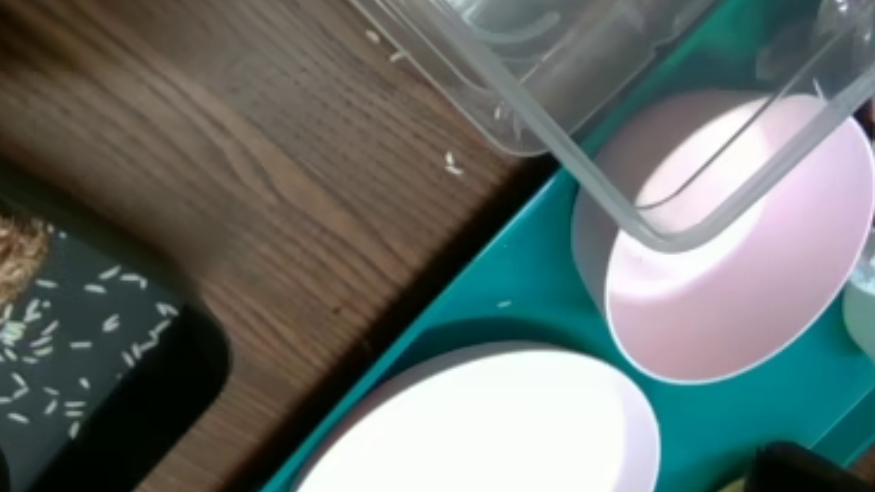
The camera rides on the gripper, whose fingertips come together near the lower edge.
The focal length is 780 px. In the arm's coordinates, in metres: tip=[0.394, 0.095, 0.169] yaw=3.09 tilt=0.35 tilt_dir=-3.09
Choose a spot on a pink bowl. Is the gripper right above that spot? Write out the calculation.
Pink bowl: at (704, 310)
Spot straight below the gripper: (189, 91)
Error right in the picture ≈ 0.205 m
Error up in the picture ≈ -0.110 m
Picture right, in the arm's axes = (cos(yaw), sin(yaw)) = (cos(3.09), sin(3.09)) = (-0.999, 0.052)
Picture up, in the arm's axes = (-sin(yaw), cos(yaw)) = (-0.052, -0.999)
Move = error right × picture right + error up × picture up = 0.205 × (-0.999, 0.052) + (-0.110) × (-0.052, -0.999) = (-0.199, 0.121) m
Goal = tip + move = (0.394, 0.095) + (-0.199, 0.121) = (0.195, 0.216) m
Length of the move = √((-0.199)² + 0.121²) = 0.233 m
Lined up (within 0.02 m)? 0.233 ≥ 0.02, so no
